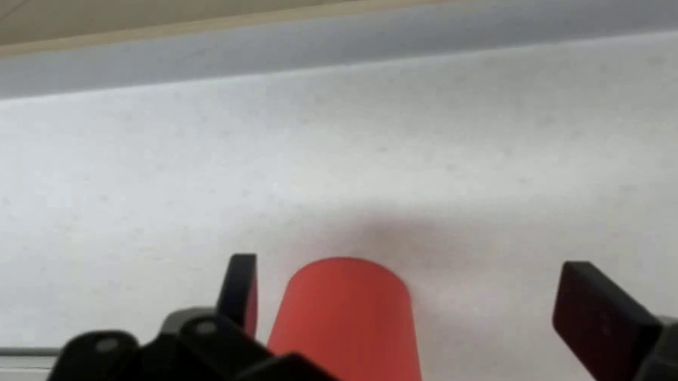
Work out how far the cup located at (349, 319) is from the camera's viewpoint. (in cm) 20.6
Determine whether the spot at pixel (45, 302) is positioned at a distance of less than 60 centimeters from the camera. yes
How far does the spot at pixel (289, 246) lie from the point of view of this shot? (in cm) 24.3
What depth would a depth sensor at the camera report for the spot at pixel (65, 360)? (in cm) 9.9
how far the cup located at (349, 319) from the spot at pixel (632, 170)
(in cm) 11.4
How far away does the spot at pixel (467, 42) sit from the point where this was shot? (in cm) 18.1
